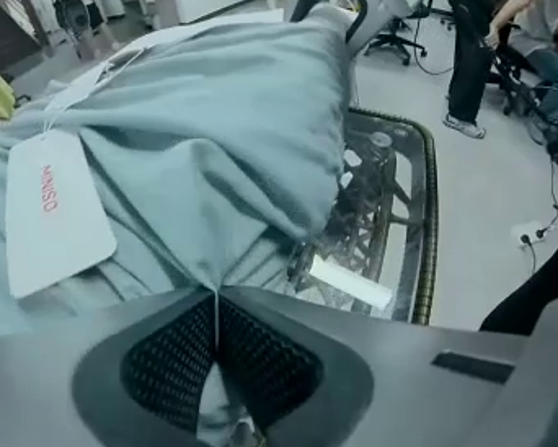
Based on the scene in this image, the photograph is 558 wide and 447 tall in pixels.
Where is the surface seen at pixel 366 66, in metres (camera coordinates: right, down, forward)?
(0.819, -1.294, 1.853)

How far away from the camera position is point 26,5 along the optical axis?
1805mm

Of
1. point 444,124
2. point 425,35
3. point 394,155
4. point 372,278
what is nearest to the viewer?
point 372,278

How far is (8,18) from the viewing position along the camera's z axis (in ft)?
6.350

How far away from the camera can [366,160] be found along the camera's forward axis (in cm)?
33.0

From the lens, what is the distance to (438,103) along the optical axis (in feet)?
5.181

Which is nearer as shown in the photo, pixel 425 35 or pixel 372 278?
pixel 372 278

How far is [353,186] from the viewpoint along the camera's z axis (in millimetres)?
309

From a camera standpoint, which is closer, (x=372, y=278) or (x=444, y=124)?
(x=372, y=278)

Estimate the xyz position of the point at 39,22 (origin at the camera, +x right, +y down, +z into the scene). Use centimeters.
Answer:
(-450.3, -375.2, 223.2)

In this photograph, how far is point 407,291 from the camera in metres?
0.240

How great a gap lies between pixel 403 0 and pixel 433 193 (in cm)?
21.0

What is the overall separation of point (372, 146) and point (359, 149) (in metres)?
0.021

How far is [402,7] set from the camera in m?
0.169

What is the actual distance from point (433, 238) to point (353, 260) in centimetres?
8.7

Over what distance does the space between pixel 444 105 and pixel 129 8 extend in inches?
176.12

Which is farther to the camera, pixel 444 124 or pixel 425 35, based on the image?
pixel 425 35

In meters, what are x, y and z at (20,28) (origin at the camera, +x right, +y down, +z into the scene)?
(-5.188, -3.808, 2.179)

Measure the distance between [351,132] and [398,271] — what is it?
20.5cm

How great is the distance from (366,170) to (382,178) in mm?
23

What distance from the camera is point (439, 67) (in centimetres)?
190.0

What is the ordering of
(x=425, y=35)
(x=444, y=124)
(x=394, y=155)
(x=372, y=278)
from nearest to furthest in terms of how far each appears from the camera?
1. (x=372, y=278)
2. (x=394, y=155)
3. (x=444, y=124)
4. (x=425, y=35)

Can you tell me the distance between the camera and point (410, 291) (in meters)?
0.238
